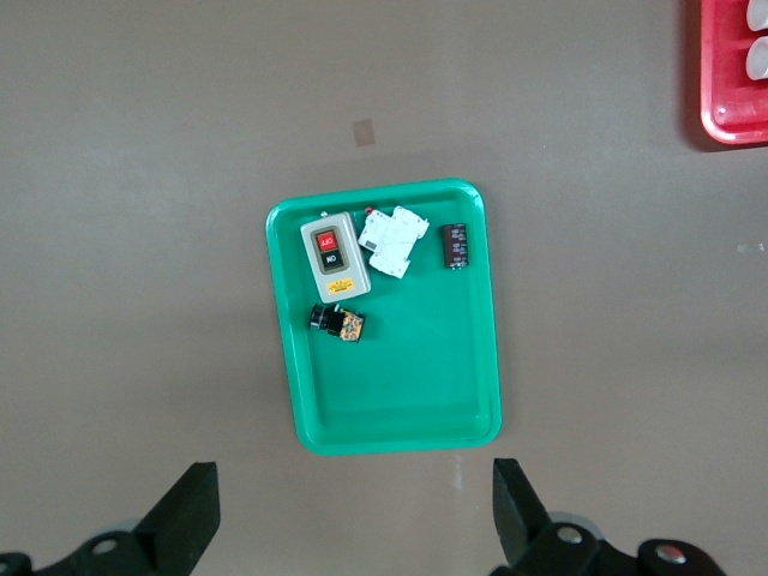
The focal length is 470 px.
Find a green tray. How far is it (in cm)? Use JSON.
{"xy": [414, 387], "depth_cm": 60.7}
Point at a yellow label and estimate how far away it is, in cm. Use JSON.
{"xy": [342, 285], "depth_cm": 54.6}
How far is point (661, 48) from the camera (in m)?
0.516
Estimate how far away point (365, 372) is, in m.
0.611
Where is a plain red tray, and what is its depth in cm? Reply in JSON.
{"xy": [735, 101], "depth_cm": 51.4}
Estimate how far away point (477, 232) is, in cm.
54.4
